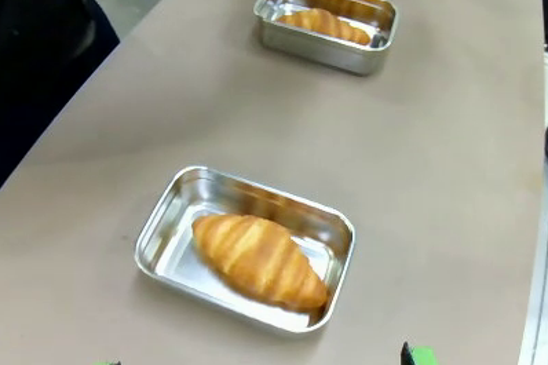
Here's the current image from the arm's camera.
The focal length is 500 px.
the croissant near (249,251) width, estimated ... 0.074 meters.
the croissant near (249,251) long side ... 0.124 meters.
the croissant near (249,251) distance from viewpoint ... 0.459 meters.
